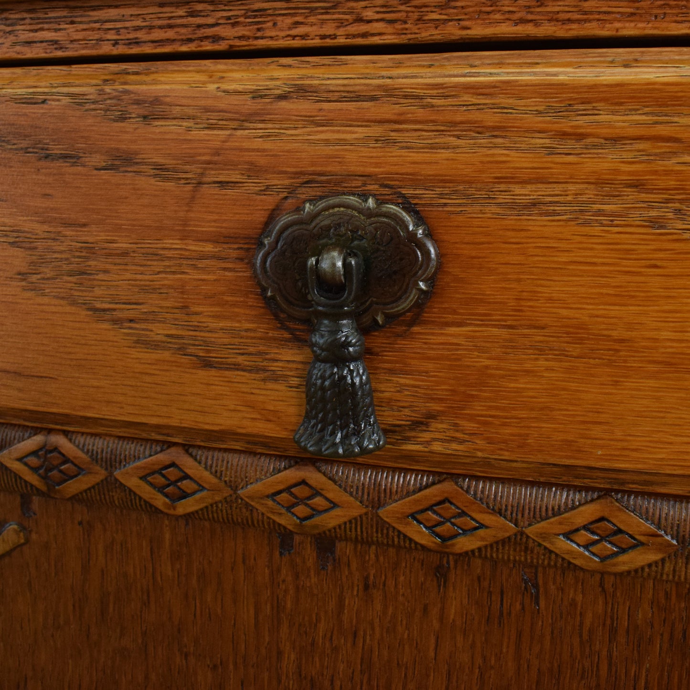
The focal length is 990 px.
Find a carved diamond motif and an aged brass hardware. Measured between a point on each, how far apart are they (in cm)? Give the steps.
Carved diamond motif: pixel (603, 537), depth ≈ 24.3 cm
Aged brass hardware: pixel (344, 300), depth ≈ 23.3 cm
Offset across the image ≈ 8.6 cm
Depth offset = 24.3 − 23.3 = 1.0 cm
Straight-line distance = √(offset across the image² + depth offset²) = √(8.6² + 1.0²) = 8.7 cm
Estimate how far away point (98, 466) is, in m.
0.277
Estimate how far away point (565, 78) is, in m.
0.220
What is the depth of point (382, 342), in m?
0.245
